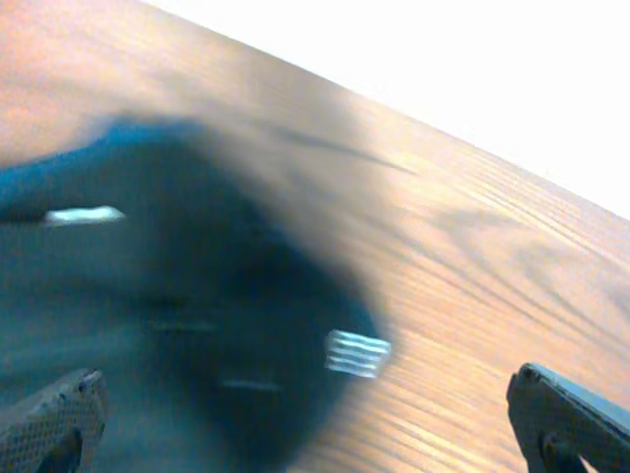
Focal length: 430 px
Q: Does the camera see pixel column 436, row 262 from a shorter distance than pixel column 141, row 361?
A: Nope.
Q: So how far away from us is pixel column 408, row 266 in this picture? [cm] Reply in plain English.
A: Looks like 38.2 cm.
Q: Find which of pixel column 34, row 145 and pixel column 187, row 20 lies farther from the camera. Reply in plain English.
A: Pixel column 187, row 20 is further away.
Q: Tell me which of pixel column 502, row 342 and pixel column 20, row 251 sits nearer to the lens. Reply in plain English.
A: pixel column 20, row 251
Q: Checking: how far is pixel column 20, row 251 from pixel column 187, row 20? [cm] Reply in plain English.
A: Looks like 25.9 cm.
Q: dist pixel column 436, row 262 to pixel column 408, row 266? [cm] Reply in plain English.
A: They're about 2.8 cm apart.
